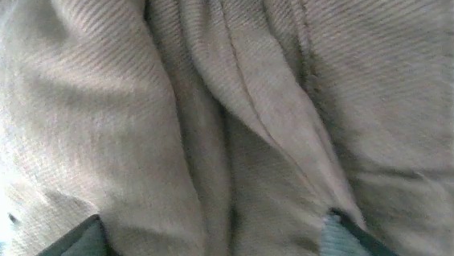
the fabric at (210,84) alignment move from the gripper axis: Left: 2 mm; up: 41 mm.
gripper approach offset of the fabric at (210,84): 15 mm.
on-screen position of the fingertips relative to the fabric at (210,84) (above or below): Below.
